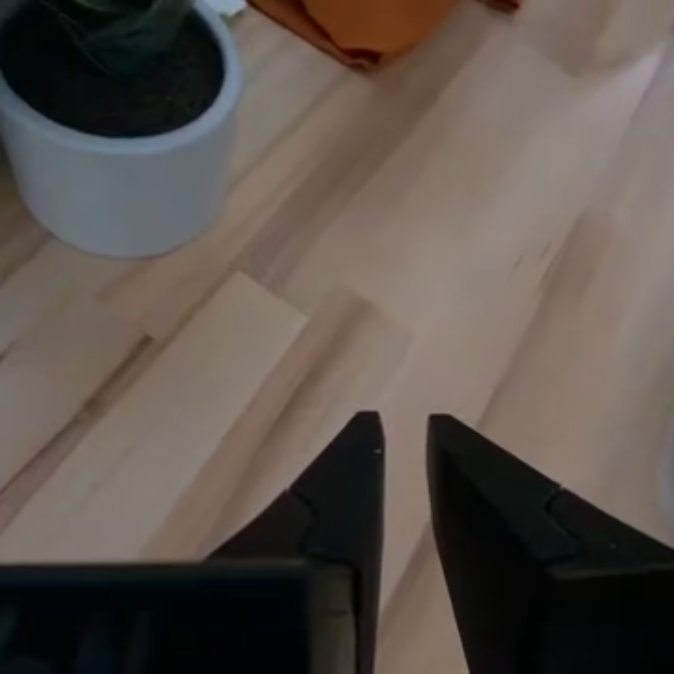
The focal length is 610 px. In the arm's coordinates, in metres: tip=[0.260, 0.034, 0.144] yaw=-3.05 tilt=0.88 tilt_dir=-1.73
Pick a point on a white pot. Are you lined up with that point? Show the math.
White pot: at (124, 195)
Going straight down, the gripper lands at: (265, 568)
Gap right in the image ≈ -0.072 m
Gap up in the image ≈ 0.123 m
Image right, in the arm's axes = (cos(yaw), sin(yaw)) = (cos(-3.05), sin(-3.05)) = (-0.996, -0.091)
Image up, in the arm's axes = (-sin(yaw), cos(yaw)) = (0.091, -0.996)
Move = gap right × image right + gap up × image up = -0.072 × (-0.996, -0.091) + 0.123 × (0.091, -0.996) = (0.083, -0.116) m
Target = tip + move = (0.260, 0.034) + (0.083, -0.116) = (0.343, -0.082) m
Distance to move = √(0.083² + (-0.116)²) = 0.143 m
Lined up (within 0.02 m)? 0.143 ≥ 0.02, so no
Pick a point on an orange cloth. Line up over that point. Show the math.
Orange cloth: at (366, 30)
Going straight down, the gripper lands at: (265, 568)
Gap right in the image ≈ 0.034 m
Gap up in the image ≈ 0.301 m
Image right, in the arm's axes = (cos(yaw), sin(yaw)) = (cos(-3.05), sin(-3.05)) = (-0.996, -0.091)
Image up, in the arm's axes = (-sin(yaw), cos(yaw)) = (0.091, -0.996)
Move = gap right × image right + gap up × image up = 0.034 × (-0.996, -0.091) + 0.301 × (0.091, -0.996) = (-0.006, -0.303) m
Target = tip + move = (0.260, 0.034) + (-0.006, -0.303) = (0.254, -0.269) m
Distance to move = √((-0.006)² + (-0.303)²) = 0.303 m
Lined up already (within 0.02 m)? 0.303 ≥ 0.02, so no
